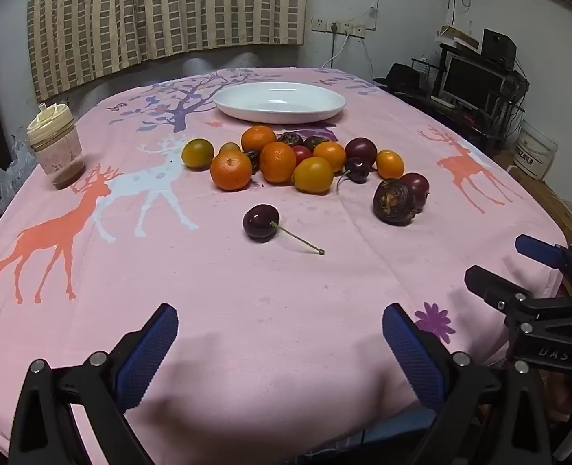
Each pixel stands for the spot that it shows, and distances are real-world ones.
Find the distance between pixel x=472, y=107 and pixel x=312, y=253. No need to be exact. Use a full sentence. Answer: The real-world distance between pixel x=472, y=107 and pixel x=312, y=253 is approximately 159 cm.
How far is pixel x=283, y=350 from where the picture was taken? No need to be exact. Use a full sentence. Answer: From the lens, pixel x=283, y=350 is about 14 cm away.
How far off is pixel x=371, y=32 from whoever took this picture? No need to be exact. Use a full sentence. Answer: Pixel x=371, y=32 has a depth from the camera of 108 cm.
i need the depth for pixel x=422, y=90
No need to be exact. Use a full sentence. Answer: The depth at pixel x=422, y=90 is 112 cm.
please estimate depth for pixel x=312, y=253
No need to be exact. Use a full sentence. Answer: The depth at pixel x=312, y=253 is 20 cm.
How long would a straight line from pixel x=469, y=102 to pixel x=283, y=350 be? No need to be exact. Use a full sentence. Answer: The distance from pixel x=469, y=102 to pixel x=283, y=350 is 170 cm.
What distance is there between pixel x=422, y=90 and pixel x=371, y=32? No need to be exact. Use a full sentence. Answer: The straight-line distance between pixel x=422, y=90 and pixel x=371, y=32 is 47 cm.
